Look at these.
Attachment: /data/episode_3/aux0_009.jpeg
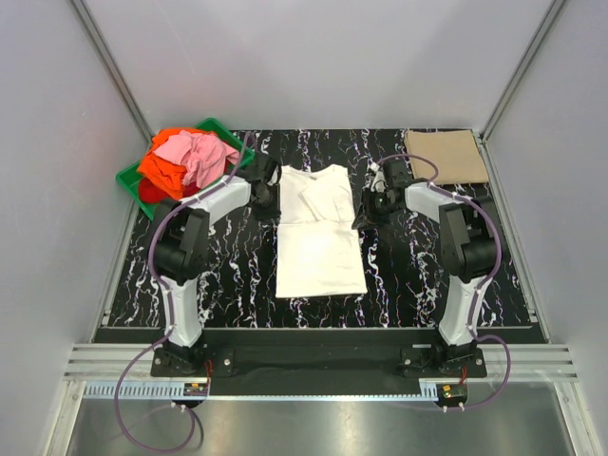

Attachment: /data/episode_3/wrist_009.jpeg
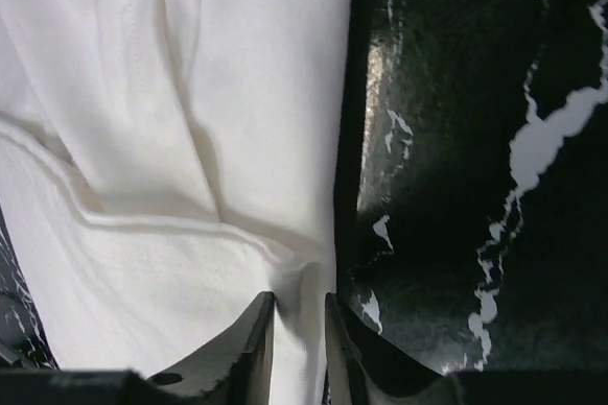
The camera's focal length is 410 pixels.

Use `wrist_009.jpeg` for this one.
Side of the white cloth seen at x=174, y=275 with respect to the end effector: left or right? left
